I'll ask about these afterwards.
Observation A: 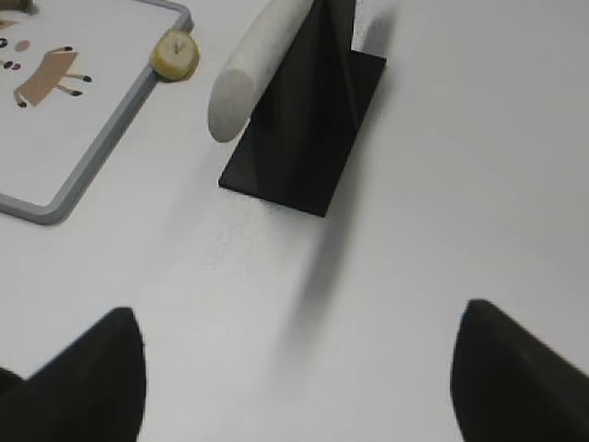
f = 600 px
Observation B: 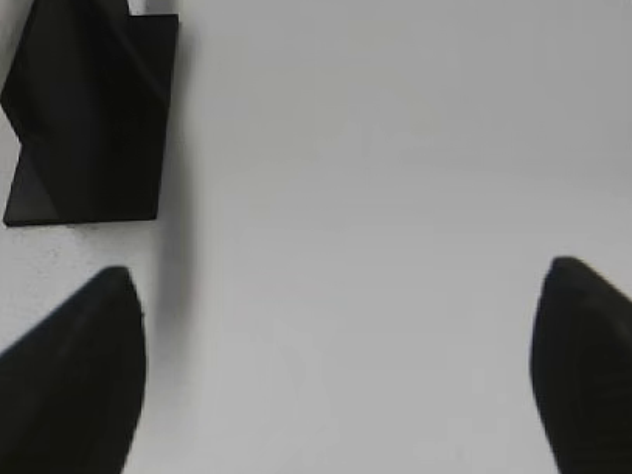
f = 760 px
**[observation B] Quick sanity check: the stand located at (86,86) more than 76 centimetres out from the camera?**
No.

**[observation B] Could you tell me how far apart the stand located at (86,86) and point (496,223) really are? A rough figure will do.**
Roughly 22 centimetres in a straight line.

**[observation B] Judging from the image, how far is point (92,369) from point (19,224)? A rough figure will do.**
Approximately 34 centimetres.

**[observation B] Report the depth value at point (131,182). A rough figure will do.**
About 42 centimetres from the camera.

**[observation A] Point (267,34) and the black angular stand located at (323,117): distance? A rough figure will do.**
Around 16 centimetres, point to point.

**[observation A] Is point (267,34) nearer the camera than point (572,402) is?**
No.

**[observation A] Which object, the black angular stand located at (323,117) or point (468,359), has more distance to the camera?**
the black angular stand located at (323,117)

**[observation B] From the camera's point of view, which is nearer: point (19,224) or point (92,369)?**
Point (92,369) is the nearer one.

